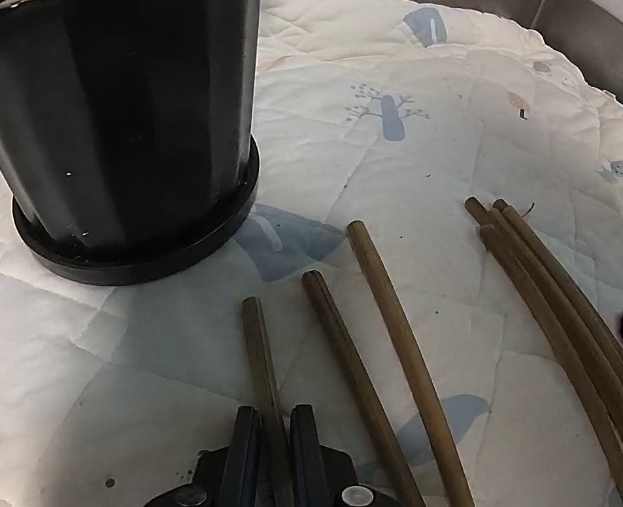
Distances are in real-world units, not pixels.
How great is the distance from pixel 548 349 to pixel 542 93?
0.883ft

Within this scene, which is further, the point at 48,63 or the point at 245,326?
the point at 245,326

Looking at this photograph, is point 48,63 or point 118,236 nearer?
point 48,63

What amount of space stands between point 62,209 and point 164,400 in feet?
0.237

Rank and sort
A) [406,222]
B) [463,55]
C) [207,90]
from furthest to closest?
[463,55], [406,222], [207,90]

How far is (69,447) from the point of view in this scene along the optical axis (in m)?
0.102

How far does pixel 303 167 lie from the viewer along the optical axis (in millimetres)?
194

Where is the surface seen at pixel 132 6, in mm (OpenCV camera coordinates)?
(-37, -57, 71)

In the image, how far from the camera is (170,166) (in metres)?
0.117

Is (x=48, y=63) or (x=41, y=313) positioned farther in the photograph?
(x=41, y=313)

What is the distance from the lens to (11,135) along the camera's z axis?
0.087m

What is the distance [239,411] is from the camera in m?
0.111

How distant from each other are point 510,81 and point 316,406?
1.071 ft

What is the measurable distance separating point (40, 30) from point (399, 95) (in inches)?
8.99

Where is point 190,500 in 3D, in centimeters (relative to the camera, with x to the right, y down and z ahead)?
(-2.4, 5.0, 6.8)

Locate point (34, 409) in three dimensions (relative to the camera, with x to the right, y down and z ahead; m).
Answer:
(-0.095, 0.051, 0.107)

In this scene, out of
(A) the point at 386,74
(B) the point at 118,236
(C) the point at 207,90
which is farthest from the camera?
(A) the point at 386,74

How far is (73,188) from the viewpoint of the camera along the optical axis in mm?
106

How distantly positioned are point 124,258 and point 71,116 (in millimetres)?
62

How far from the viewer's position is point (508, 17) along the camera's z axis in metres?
0.394

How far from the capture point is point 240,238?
163mm

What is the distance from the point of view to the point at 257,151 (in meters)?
0.180

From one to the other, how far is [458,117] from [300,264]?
170mm
